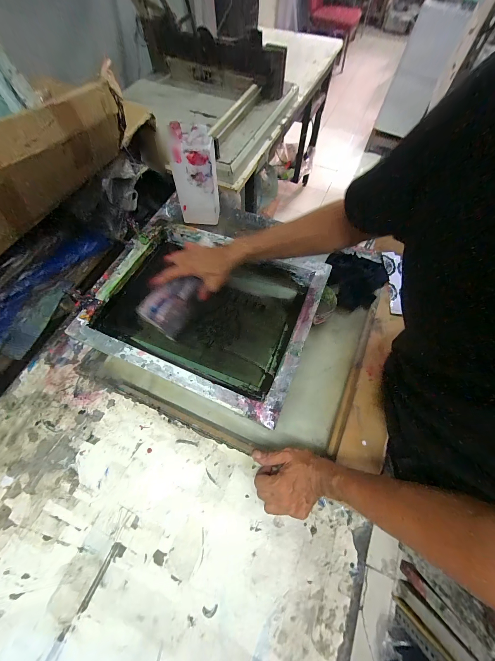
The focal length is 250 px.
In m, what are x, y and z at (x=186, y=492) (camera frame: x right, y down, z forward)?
(-0.105, 0.278, 0.429)

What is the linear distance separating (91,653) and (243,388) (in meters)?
0.41

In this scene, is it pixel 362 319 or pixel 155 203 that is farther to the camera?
pixel 155 203

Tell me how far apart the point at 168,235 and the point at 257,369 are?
0.41m

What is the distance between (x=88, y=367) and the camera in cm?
51.9

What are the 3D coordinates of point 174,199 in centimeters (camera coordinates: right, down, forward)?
(-20.9, -37.3, 71.6)

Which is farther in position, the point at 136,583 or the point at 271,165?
the point at 271,165

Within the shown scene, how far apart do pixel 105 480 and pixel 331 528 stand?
0.39 metres

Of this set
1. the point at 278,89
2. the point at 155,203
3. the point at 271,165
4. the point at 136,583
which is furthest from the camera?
the point at 271,165

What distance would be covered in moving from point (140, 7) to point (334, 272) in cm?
123.8

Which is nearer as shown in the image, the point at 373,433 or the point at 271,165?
the point at 373,433

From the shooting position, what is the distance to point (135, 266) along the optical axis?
0.58 metres

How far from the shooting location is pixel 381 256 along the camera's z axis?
0.63 metres

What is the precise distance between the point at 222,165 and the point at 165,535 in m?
0.96

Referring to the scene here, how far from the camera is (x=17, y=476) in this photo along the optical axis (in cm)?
42.8

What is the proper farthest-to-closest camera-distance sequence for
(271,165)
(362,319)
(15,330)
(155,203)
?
(271,165) > (155,203) > (15,330) > (362,319)

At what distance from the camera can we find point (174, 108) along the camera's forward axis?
36.42 inches

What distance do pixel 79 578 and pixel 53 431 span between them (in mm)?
230

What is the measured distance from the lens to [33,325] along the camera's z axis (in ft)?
2.36

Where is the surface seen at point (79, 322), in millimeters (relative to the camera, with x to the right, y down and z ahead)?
(-341, -17, 508)

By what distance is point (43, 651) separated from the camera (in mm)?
341

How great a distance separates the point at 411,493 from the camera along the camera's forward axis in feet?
0.96

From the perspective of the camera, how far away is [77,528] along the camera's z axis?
1.321 feet
